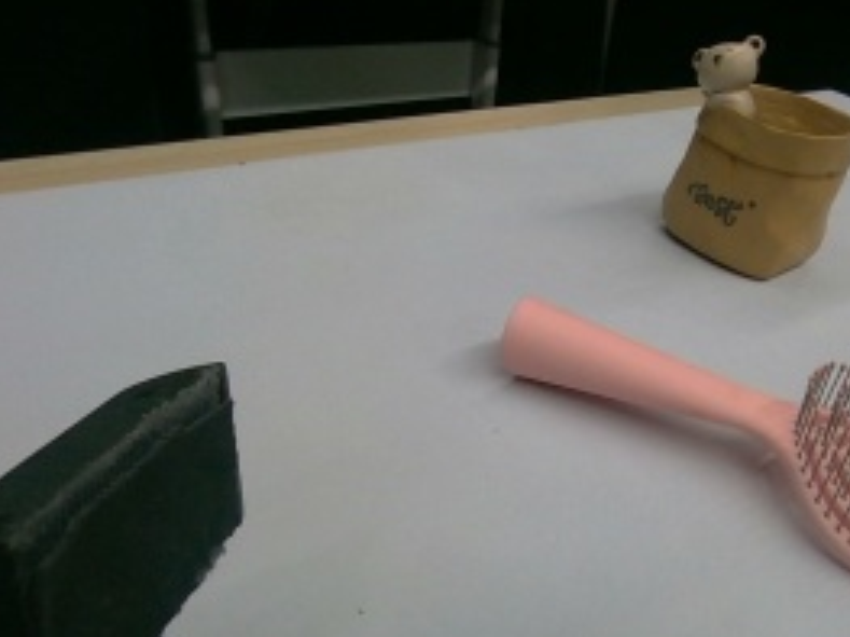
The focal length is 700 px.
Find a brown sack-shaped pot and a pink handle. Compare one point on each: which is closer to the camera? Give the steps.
Brown sack-shaped pot: at (751, 189), depth ~ 33.8 cm
Pink handle: at (567, 350), depth ~ 25.6 cm
Comparison: 25.6 < 33.8
Closer: pink handle
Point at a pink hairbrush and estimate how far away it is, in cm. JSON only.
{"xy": [848, 441], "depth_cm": 23.6}
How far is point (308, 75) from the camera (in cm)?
170.8
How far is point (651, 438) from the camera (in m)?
0.258
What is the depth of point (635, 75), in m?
1.721
